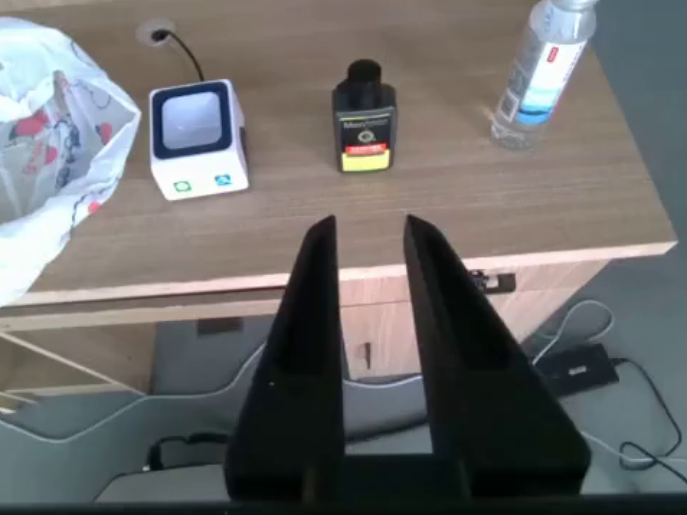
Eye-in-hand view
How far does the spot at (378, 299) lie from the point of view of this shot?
It's about 58.9cm away.

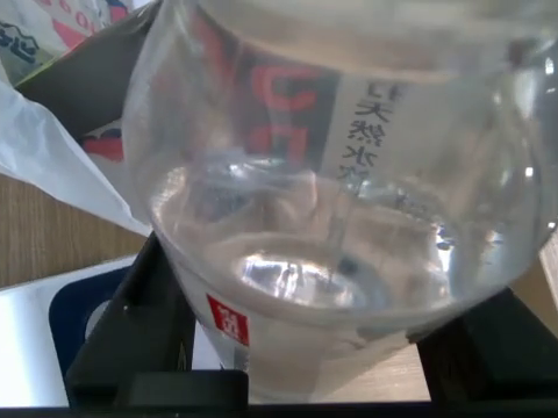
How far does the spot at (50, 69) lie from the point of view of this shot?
It's about 16.8cm away.

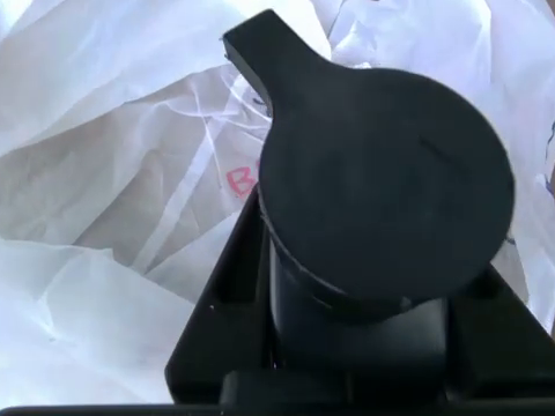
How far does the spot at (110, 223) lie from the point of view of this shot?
It's about 20.9cm away.

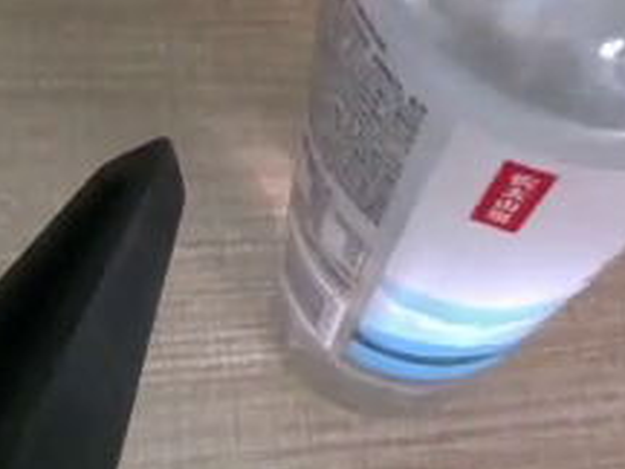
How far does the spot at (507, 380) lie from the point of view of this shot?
It's about 22.6cm away.

